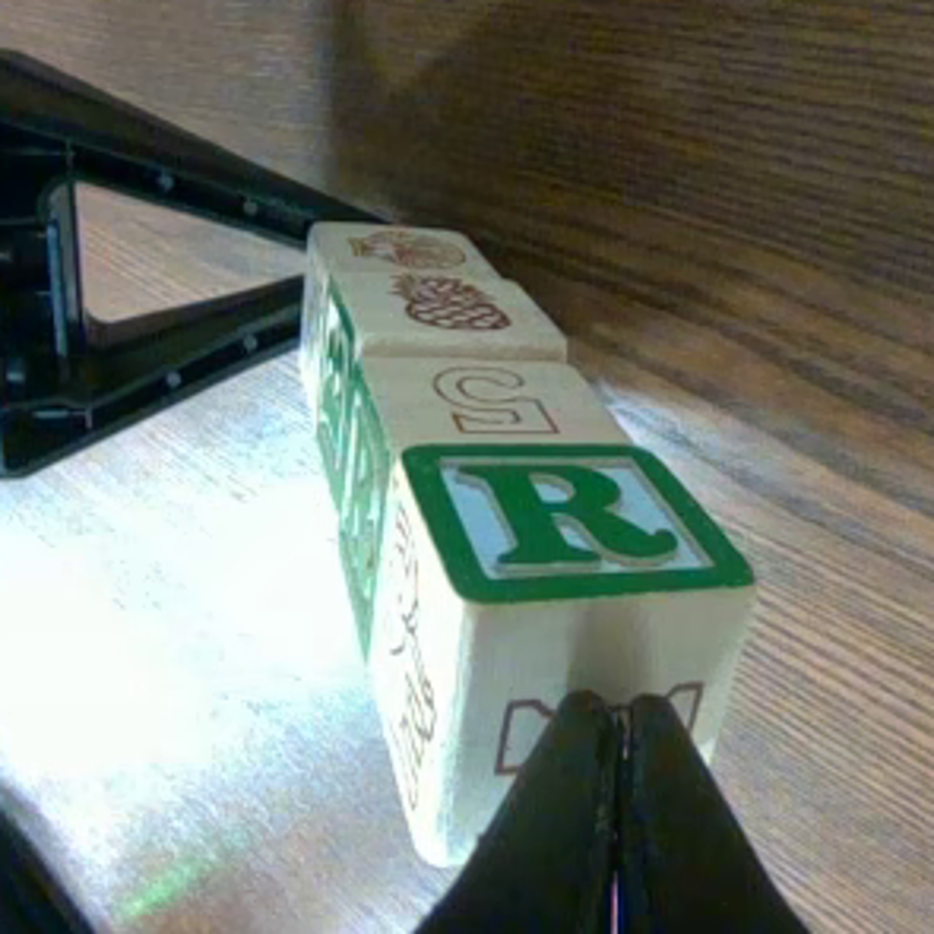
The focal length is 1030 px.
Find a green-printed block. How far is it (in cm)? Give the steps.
Position in the image: (565, 523)
Edges: (425, 525), (713, 525)
Size in pixels = 713 - 425 = 288 px
Physical size ≈ 2.9 cm
Depth = focal length · physical size / size in pixels = 1030 · 2.9 / 288 = 10.4 cm
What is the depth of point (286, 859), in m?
0.288
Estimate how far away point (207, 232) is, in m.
0.264
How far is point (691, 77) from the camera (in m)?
0.162
